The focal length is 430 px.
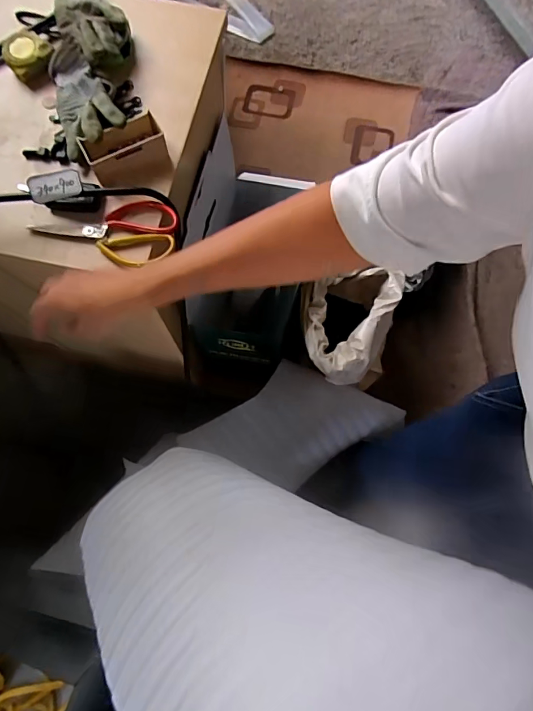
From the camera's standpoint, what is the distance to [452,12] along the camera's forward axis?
173.6cm

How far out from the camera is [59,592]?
854mm

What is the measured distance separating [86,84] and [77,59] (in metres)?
0.05

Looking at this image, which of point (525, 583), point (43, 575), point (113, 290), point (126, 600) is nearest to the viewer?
point (113, 290)

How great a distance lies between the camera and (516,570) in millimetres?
420

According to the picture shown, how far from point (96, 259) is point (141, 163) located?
0.487 ft

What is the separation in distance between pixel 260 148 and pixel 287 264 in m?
1.44

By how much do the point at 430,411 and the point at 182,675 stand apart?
1.08 metres

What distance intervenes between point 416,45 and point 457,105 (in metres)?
0.31

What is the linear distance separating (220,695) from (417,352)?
1170 millimetres

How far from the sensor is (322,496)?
114.6cm

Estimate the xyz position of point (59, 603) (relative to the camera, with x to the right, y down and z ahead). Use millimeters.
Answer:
(-401, 478, 824)

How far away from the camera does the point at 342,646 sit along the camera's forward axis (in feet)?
1.14

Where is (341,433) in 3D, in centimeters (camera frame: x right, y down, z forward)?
(19.8, 20.6, 113.4)

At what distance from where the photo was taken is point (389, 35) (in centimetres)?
167.5

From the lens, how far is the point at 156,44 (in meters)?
0.65

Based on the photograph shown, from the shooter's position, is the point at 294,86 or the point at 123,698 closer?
the point at 123,698

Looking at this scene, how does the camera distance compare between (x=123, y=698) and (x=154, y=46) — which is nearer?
(x=123, y=698)

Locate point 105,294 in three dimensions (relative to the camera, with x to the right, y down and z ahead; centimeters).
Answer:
(-13.7, -5.1, 36.0)

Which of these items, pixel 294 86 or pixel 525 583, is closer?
pixel 525 583

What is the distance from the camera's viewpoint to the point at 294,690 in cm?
31.7

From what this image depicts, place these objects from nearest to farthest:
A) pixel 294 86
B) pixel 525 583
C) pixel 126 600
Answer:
pixel 525 583
pixel 126 600
pixel 294 86

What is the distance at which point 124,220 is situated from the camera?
0.57 m
